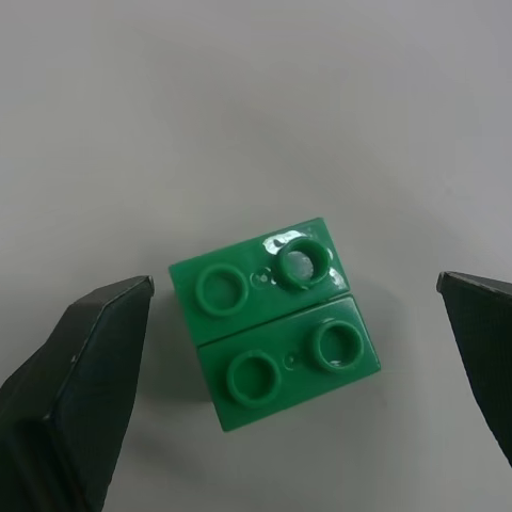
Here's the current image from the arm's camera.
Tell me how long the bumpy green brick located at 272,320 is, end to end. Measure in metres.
Roughly 0.037 metres.
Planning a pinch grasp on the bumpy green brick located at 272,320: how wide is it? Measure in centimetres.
Looks like 1.9 centimetres.
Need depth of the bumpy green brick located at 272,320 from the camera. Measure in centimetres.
9.5 centimetres from the camera.
